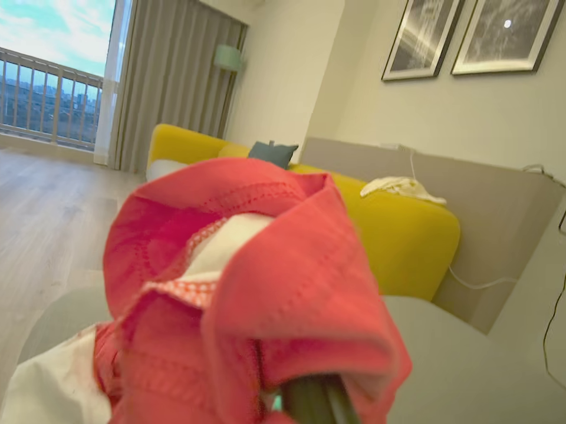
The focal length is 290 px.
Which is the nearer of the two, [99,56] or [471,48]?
[471,48]

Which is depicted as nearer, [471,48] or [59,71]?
[471,48]

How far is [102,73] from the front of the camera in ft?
10.32

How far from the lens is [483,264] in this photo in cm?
105.0

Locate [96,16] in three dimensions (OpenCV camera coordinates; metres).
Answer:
(-2.002, -2.113, 2.978)

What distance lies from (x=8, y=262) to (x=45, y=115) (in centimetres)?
274.3

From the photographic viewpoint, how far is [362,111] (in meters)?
2.23

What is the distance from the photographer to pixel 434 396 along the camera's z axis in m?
0.49

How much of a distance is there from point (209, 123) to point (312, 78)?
1862 mm

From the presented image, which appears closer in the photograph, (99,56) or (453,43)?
(453,43)

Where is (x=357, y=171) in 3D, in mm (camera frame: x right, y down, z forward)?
(399, -218, 1602)

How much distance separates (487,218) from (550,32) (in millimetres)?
1004

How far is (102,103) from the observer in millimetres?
3183

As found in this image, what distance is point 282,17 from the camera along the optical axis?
114.67 inches

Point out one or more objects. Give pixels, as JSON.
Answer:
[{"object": "red-and-white fabric garment", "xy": [253, 282]}]

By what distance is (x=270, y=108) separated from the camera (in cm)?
283.1

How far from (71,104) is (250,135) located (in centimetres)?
205.7

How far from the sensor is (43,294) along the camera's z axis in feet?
3.15
